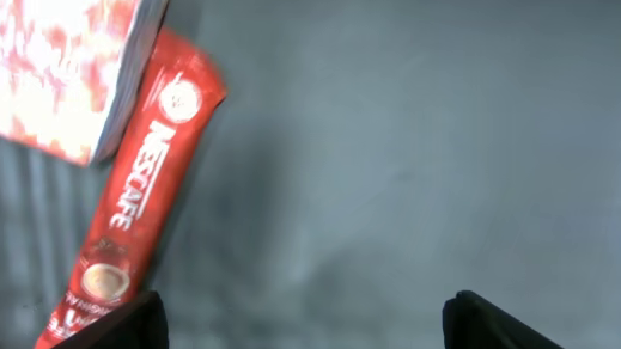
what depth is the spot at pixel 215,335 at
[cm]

18.2 cm from the camera.

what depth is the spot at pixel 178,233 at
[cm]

17.2 cm from the camera.

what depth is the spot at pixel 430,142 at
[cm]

17.4 cm from the camera.

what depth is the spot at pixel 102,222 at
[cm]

15.7 cm from the camera.

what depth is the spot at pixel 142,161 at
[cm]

15.3 cm from the camera.

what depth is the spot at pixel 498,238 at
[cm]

18.5 cm from the camera.

